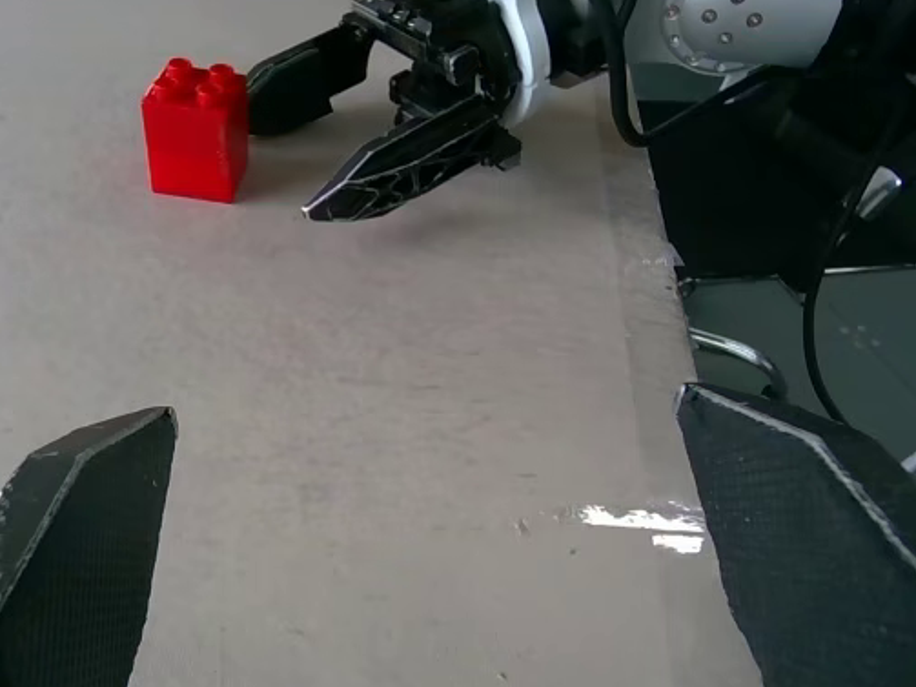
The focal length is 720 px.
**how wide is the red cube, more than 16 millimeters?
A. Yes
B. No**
A. Yes

